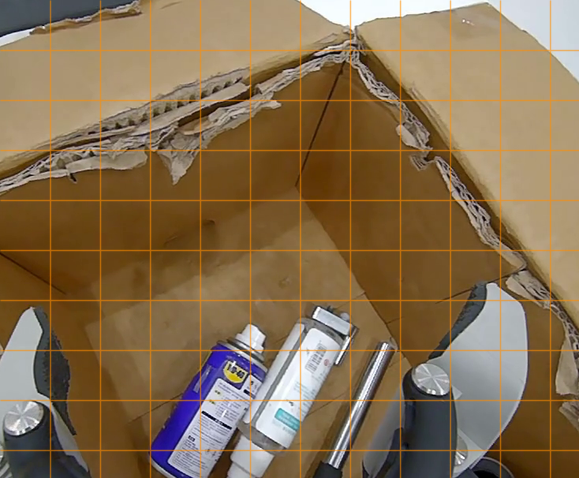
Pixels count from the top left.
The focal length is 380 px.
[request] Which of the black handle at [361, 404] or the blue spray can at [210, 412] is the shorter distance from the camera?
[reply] the blue spray can
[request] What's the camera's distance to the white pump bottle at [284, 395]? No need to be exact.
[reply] 10 inches
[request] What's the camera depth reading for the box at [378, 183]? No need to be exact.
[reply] 10 inches
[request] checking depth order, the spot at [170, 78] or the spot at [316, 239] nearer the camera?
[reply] the spot at [170, 78]
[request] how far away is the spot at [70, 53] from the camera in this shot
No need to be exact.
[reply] 9 inches
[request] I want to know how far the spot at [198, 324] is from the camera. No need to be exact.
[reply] 12 inches
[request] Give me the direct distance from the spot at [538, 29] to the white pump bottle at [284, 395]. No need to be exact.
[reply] 72 inches
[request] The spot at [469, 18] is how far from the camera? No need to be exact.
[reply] 10 inches
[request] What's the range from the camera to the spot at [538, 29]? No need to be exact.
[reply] 60 inches
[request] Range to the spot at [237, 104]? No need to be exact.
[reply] 8 inches
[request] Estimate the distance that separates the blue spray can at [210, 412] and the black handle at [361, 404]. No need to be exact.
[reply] 5 inches
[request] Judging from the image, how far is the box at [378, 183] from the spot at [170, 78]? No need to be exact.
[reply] 6 inches
